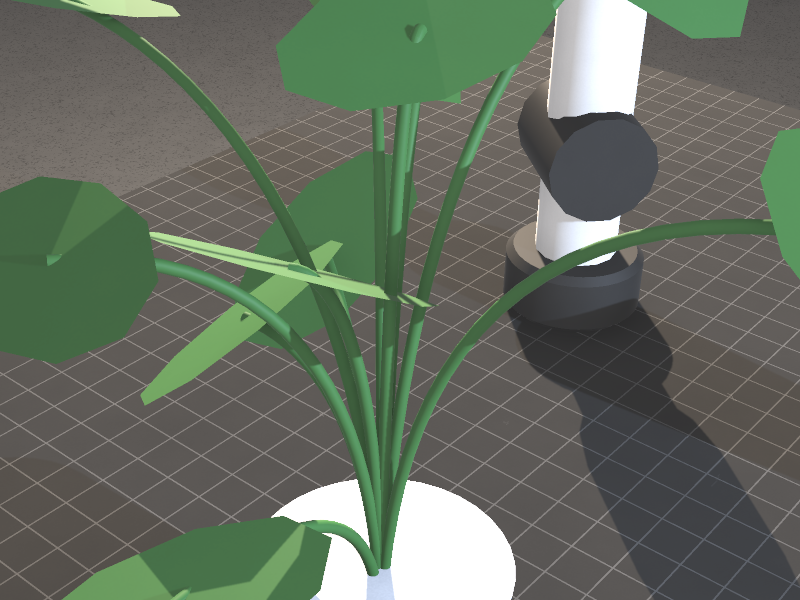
Measured from the camera, the point at 639,559 is 22 in away.
Measured from the camera, the point at 399,593 is 17 in away.
Measured from the camera, the point at 614,576 is 22 in away.
Measured from the camera, the point at 559,249 is 28 in away.
Measured from the camera, the point at 76,486 is 23 in away.
Measured from the camera, the point at 70,521 is 23 in away.
From where the picture was taken, the point at 606,315 is about 28 in away.
Between the point at 70,521 and the point at 639,559, the distance is 10 in.
